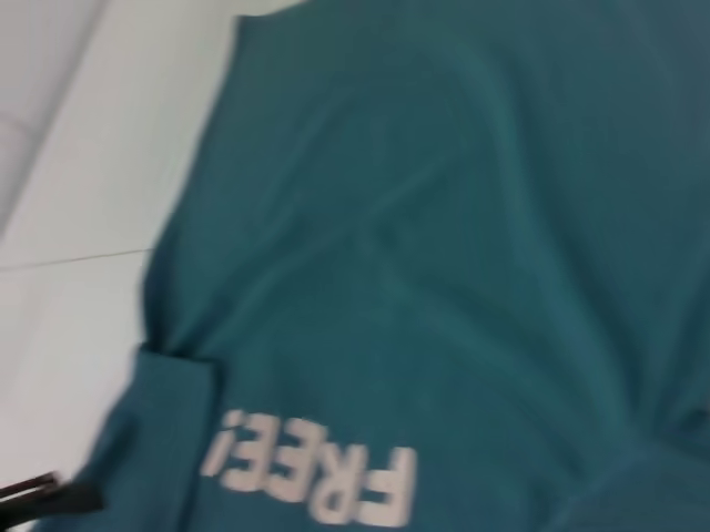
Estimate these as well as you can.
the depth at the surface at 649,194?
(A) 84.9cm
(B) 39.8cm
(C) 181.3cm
B
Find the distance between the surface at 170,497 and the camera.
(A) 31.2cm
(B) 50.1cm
B
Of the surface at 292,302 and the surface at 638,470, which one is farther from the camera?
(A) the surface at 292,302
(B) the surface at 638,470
A
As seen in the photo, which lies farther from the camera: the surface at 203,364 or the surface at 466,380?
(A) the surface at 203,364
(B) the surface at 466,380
A
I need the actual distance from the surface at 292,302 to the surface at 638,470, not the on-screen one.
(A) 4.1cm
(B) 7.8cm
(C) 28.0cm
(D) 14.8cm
C
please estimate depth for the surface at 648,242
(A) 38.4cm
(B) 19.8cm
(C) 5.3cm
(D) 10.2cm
A
